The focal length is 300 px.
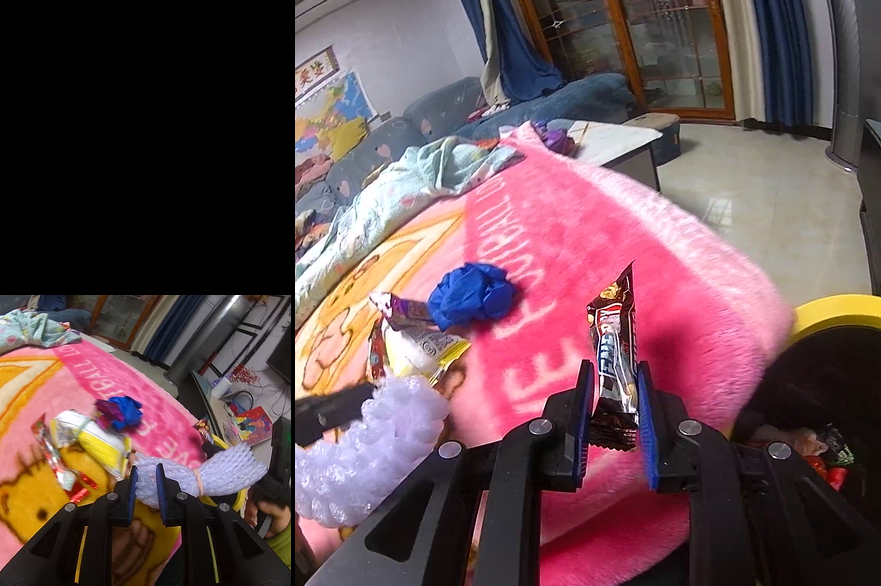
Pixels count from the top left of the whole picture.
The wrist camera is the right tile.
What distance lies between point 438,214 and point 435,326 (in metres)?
0.310

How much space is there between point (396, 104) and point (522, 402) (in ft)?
10.896

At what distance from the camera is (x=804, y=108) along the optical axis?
1.198 metres

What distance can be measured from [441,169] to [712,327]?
0.504 m

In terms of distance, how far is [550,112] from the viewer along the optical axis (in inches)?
57.69

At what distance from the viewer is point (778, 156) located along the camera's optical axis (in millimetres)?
1282

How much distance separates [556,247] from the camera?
0.262 metres

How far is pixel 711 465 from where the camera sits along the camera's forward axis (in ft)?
0.192

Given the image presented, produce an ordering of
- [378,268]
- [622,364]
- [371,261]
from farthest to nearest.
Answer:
1. [371,261]
2. [378,268]
3. [622,364]

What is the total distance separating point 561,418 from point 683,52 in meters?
2.522

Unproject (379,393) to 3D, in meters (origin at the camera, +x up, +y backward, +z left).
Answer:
(-0.058, -0.138, 0.127)

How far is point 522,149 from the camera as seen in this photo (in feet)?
1.710

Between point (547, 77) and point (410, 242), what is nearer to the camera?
point (410, 242)

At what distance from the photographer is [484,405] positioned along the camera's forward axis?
0.171 m

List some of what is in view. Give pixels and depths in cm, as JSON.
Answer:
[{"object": "pink blanket", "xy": [665, 280], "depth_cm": 19.2}, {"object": "purple wrapper", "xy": [399, 312], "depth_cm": 18.9}, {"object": "dark snack wrapper", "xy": [613, 348], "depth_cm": 11.6}]

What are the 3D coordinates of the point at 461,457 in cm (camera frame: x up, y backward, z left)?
(-4.3, -6.5, 3.5)

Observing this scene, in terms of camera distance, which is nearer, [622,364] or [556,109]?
[622,364]

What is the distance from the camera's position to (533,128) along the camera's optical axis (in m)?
0.686
